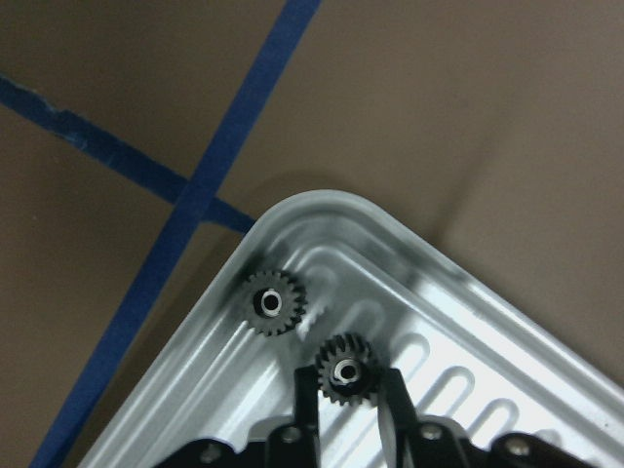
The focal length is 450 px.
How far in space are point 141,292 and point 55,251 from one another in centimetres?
3.3

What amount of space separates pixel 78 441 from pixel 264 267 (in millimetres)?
94

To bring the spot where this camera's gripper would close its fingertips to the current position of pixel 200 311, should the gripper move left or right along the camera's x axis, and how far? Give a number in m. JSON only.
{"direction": "left", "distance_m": 0.050}

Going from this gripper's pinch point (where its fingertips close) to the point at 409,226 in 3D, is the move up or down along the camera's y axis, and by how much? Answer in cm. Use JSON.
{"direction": "up", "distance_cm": 6.0}

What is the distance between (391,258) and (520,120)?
6.4 cm

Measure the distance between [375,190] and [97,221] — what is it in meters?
0.096

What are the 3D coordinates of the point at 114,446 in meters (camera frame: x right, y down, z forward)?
(-0.068, 0.073, 0.155)

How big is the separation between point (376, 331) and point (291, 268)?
37 mm

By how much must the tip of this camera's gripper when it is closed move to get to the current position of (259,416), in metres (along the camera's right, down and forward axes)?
(-0.031, 0.007, 0.001)

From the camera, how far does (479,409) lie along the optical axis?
0.162 metres

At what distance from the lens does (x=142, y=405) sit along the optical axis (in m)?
0.154

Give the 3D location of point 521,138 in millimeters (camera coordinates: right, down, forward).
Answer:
(71, -33, 155)

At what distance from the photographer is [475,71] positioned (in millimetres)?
153

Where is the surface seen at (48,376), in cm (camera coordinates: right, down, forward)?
(-9.5, 5.1, 16.1)

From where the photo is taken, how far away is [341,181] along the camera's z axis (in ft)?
0.511

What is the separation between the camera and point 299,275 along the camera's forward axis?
15.7 centimetres

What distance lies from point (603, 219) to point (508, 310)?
0.154ft

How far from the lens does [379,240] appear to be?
15.4 centimetres

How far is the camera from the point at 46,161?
15.3cm

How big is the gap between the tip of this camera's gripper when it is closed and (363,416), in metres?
0.010

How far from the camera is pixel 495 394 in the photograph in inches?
6.36

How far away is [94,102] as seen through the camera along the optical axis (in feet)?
0.498
